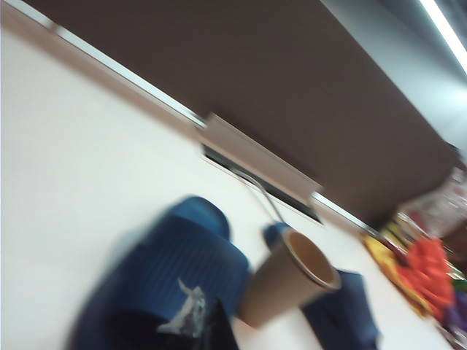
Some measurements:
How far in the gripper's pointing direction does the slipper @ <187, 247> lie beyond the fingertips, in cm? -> About 15.0 cm.
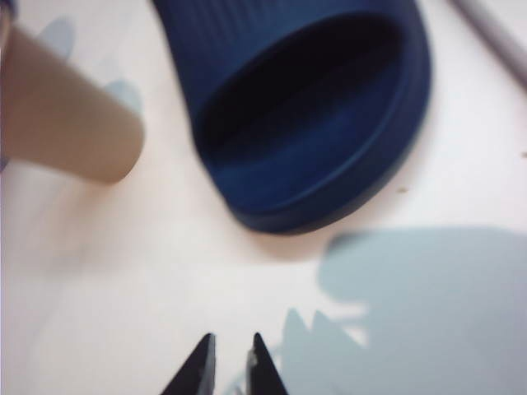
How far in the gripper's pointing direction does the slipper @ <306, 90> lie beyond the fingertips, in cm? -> About 10.3 cm.
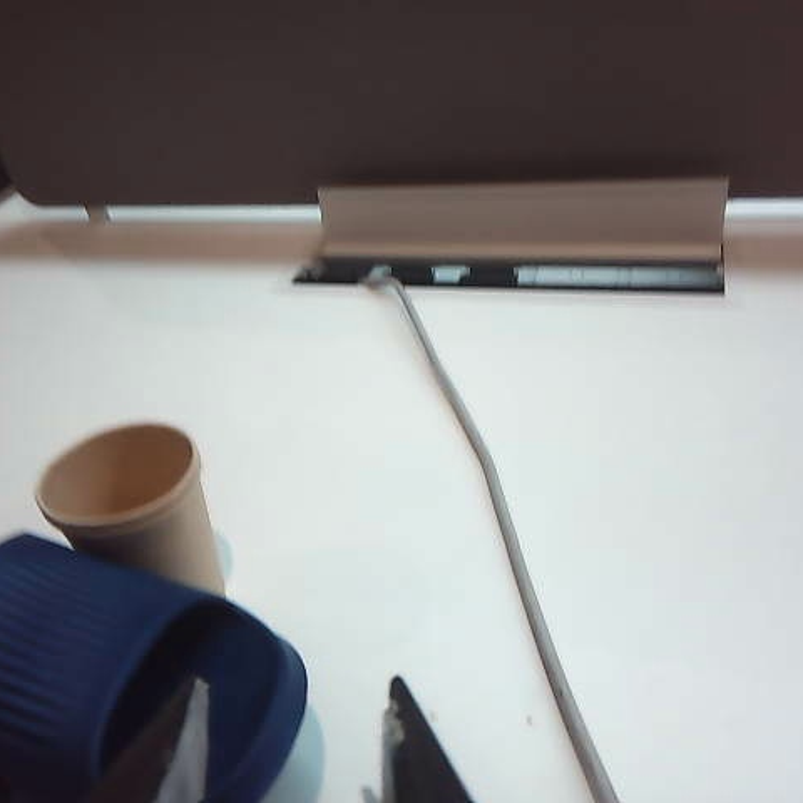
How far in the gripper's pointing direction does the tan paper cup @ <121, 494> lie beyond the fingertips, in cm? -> About 25.3 cm.
